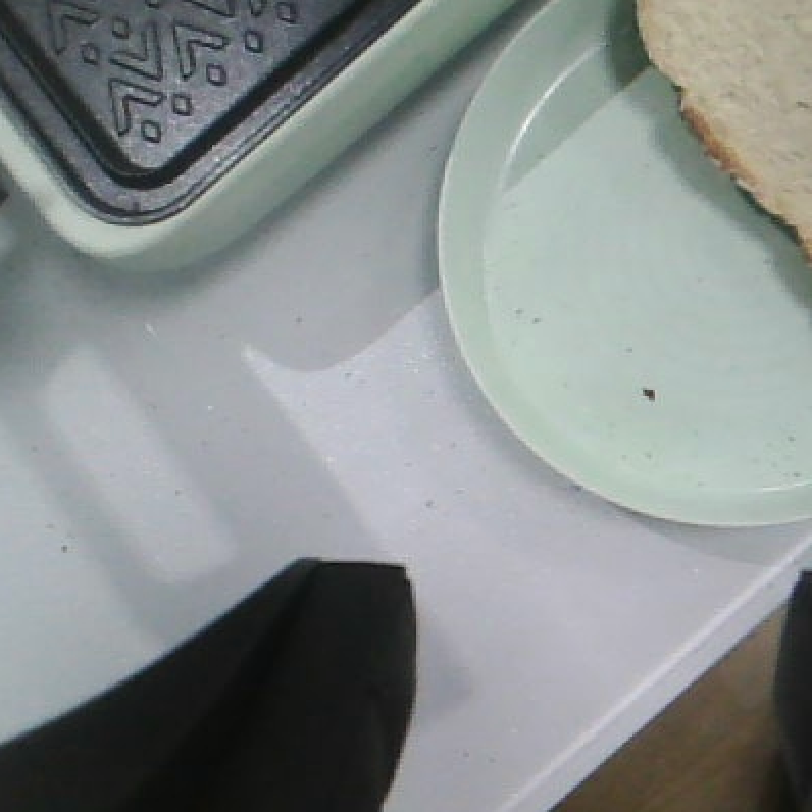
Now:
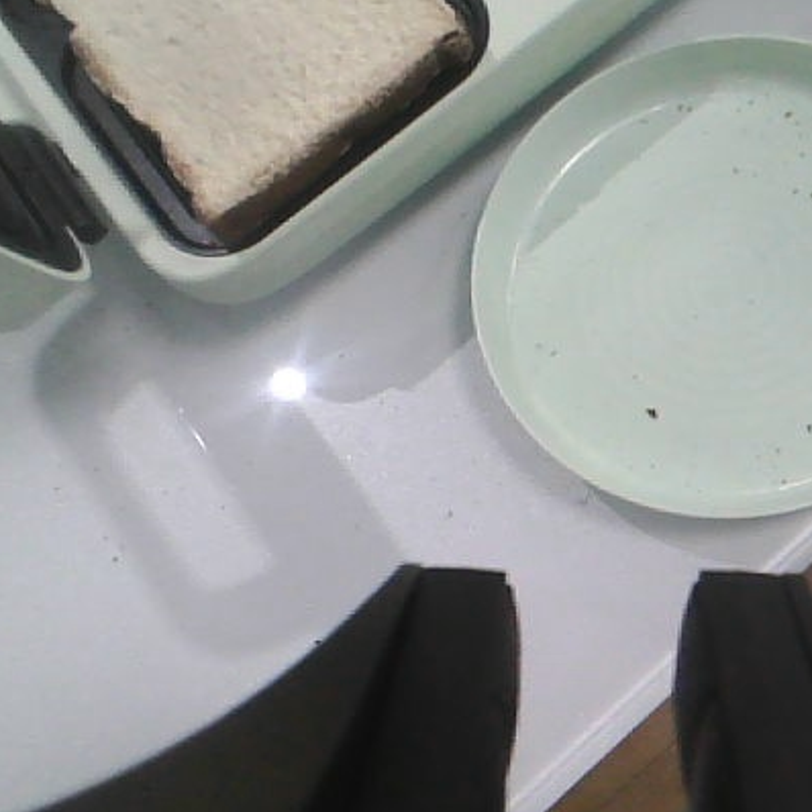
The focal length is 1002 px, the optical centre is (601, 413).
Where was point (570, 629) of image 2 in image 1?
[562, 632]
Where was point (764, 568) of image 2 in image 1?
[774, 569]
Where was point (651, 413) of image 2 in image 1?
[648, 393]
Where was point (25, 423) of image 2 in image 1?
out of view
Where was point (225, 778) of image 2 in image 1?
on the gripper
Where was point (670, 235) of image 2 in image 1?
[671, 177]
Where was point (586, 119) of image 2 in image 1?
[571, 32]
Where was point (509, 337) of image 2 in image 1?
[486, 301]
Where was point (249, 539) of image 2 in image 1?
[209, 529]
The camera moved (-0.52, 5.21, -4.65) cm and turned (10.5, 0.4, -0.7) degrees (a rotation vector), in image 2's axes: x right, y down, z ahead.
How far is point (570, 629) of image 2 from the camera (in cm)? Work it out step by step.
Match in image 1: (562, 632)
Lens distortion: small
With the camera's turn undone = (562, 632) rotated by (-10.5, -0.4, 0.7) degrees = (548, 834)
Disparity in y = 834 - 629 = 205 px
Pixels from centre = 834 - 413 = 421 px
Depth = (focal length * move down - pixels from centre * move ahead) / disparity = (1002 * 5.21 - 421 * (-4.65)) / 205 = (5220.42 - (-1957.65)) / 205 = 7178.07 / 205 = 35.0 cm
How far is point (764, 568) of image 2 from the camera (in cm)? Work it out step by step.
Match in image 1: (774, 569)
Lens distortion: small
With the camera's turn undone = (774, 569) rotated by (-10.5, -0.4, 0.7) degrees = (772, 767)
Disparity in y = 767 - 568 = 199 px
Pixels from centre = 767 - 413 = 354 px
Depth = (focal length * move down - pixels from centre * move ahead) / disparity = (1002 * 5.21 - 354 * (-4.65)) / 199 = (5220.42 - (-1646.1)) / 199 = 6866.52 / 199 = 34.5 cm
